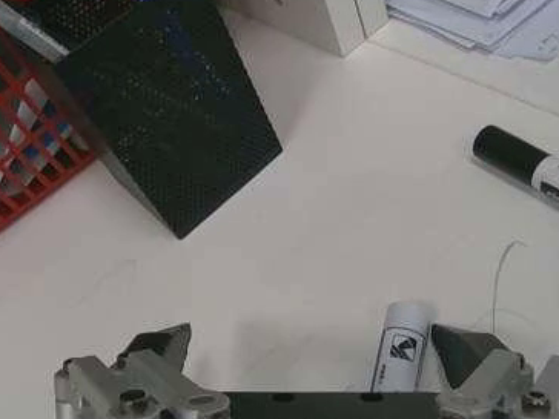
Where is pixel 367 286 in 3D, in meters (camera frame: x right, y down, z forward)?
(0.036, 0.031, 0.245)

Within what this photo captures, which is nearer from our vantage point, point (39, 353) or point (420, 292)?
point (420, 292)

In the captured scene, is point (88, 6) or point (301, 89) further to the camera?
point (301, 89)

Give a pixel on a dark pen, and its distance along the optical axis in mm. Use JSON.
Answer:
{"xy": [6, 14], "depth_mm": 252}

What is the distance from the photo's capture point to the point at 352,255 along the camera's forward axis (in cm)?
25.7

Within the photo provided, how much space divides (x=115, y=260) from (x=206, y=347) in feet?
0.262

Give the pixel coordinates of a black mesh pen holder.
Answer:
(169,91)

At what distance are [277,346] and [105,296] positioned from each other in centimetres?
9.7

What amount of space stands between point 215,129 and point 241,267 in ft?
0.213

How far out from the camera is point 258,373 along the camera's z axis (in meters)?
0.237

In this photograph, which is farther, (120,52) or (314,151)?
(314,151)

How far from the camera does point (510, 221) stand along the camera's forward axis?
242mm

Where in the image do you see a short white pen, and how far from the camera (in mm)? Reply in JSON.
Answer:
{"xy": [401, 350], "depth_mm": 213}

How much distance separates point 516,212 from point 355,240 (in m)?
0.067

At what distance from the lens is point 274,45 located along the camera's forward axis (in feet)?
1.240

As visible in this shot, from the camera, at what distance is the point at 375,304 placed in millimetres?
238

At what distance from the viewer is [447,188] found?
26.3cm

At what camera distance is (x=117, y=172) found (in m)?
0.306

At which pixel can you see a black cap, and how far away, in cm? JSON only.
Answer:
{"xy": [509, 152], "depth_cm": 24.7}

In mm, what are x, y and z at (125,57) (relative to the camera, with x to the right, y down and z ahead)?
(-61, -60, 236)

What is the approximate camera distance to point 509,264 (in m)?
0.230
